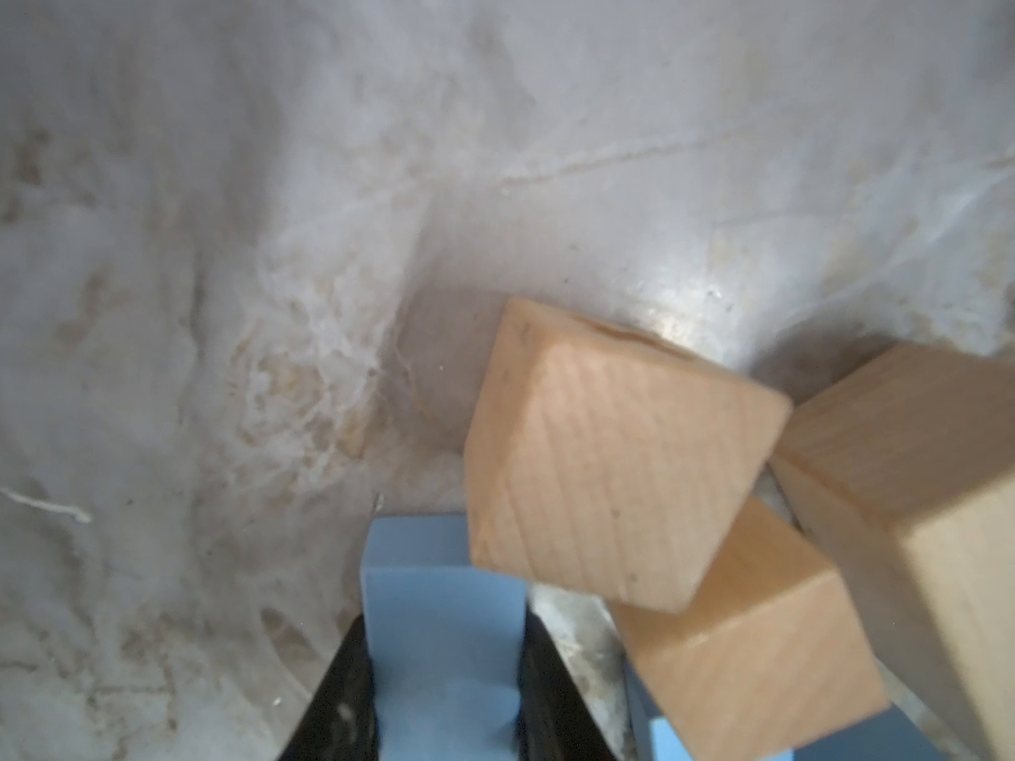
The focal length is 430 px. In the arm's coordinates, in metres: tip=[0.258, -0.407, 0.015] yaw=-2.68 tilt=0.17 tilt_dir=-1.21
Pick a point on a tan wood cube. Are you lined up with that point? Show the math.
Tan wood cube: at (619, 460)
Spot straight below the gripper: (449, 632)
Error right in the image ≈ 0.019 m
Error up in the image ≈ 0.054 m
Image right, in the arm's axes = (cos(yaw), sin(yaw)) = (cos(-2.68), sin(-2.68)) = (-0.895, -0.445)
Image up, in the arm's axes = (-sin(yaw), cos(yaw)) = (0.445, -0.895)
Move = error right · image right + error up · image up = 0.019 · (-0.895, -0.445) + 0.054 · (0.445, -0.895) = (0.007, -0.057) m
New position = tip + move = (0.258, -0.407) + (0.007, -0.057) = (0.265, -0.464) m
Distance to move = √(0.007² + (-0.057)²) = 0.057 m
Lined up (within 0.02 m)? 0.057 ≥ 0.02, so no
